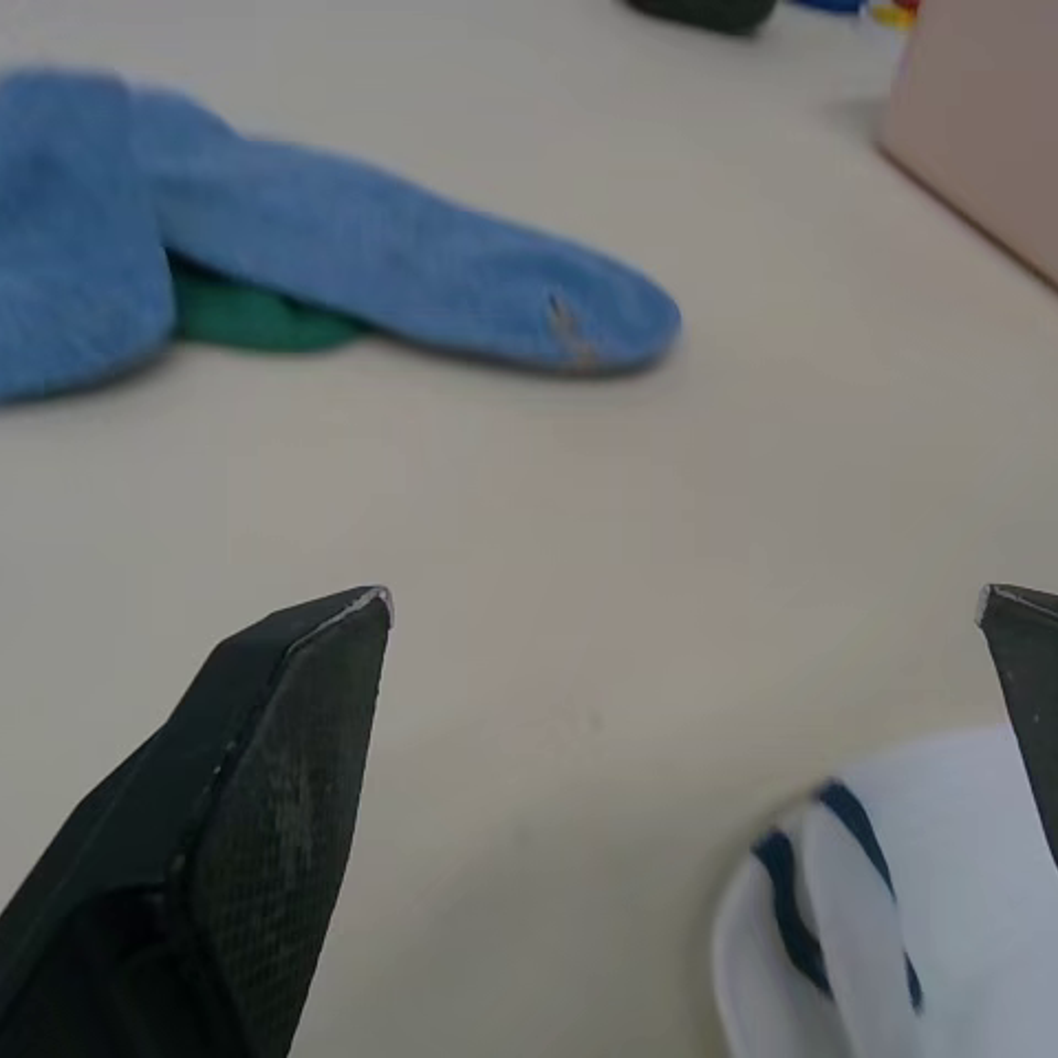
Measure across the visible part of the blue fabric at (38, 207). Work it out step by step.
Actual span ≈ 7.8 cm
Endpoints: (38, 73), (38, 395)
Apparent span = 395 − 73 = 322 px
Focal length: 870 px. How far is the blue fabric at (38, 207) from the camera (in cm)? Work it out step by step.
Depth = focal length × actual span / apparent span = 870 × 7.8 / 322 = 21.1 cm
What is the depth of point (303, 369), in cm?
22.7
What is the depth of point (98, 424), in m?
0.197
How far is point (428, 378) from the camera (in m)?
0.236
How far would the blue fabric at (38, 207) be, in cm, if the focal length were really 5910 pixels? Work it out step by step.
Depth = focal length × actual span / apparent span = 5910 × 7.8 / 322 = 143.2 cm
